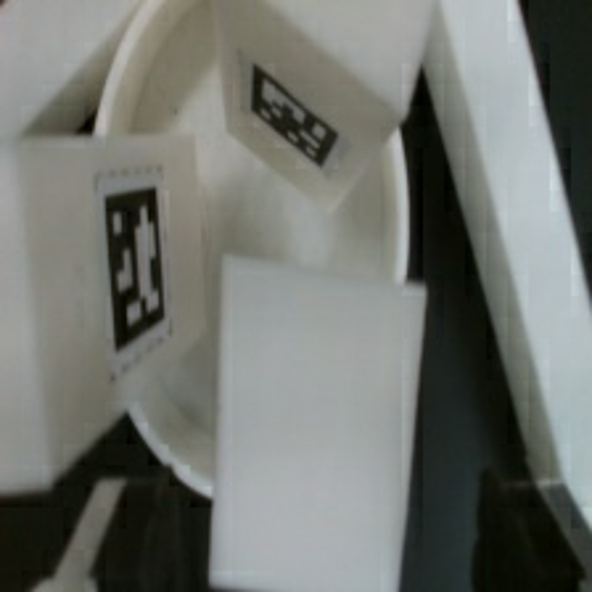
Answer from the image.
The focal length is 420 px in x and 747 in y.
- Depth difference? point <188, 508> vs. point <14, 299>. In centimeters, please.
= 10.4
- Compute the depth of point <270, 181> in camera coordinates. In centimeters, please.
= 15.1
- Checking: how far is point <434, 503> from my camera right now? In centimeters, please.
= 17.5
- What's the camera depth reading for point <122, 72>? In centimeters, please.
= 12.5
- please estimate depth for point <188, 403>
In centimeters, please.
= 15.4
